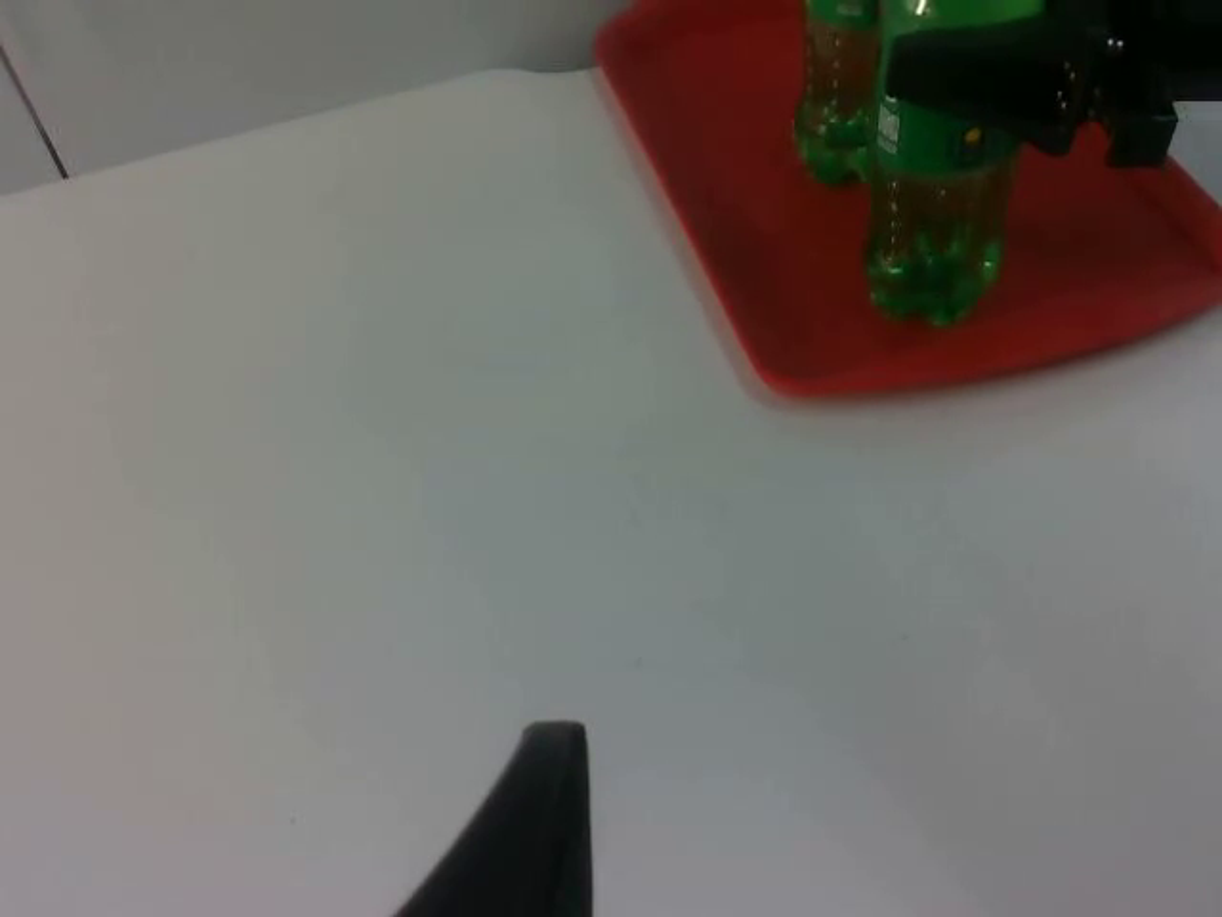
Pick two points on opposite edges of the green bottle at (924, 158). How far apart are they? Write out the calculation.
Physical span ≈ 5.8 cm
Opposite edges: (876, 155), (1014, 164)
Span in the image = √((1014 - 876)² + (164 - 155)²) = 138 px
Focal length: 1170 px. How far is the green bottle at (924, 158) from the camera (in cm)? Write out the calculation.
Distance from the camera = focal length · physical span / span in the image = 1170 · 5.8 / 138 = 49.2 cm
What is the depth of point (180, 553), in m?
0.51
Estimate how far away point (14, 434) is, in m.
0.57
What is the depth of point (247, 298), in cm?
62.1
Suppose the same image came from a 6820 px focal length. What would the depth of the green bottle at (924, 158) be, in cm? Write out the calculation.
Distance from the camera = focal length · physical span / span in the image = 6820 · 5.8 / 138 = 286.6 cm
